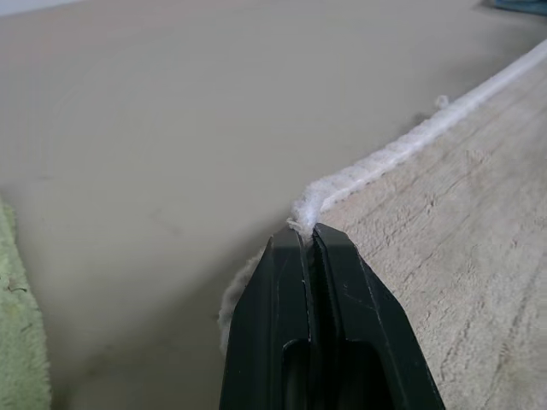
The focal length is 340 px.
Is point x=317, y=299 farther from the camera than point x=469, y=377? Answer in JSON. -> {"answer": false}
0.1 m — is point x=281, y=278 closer than that to the camera? Answer in JSON. -> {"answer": true}
From where this photo was taken, how far away is point x=514, y=383, in m? Answer in JSON. -> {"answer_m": 0.096}
distance camera point x=424, y=184
Give it in m. Answer in JSON. -> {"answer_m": 0.142}
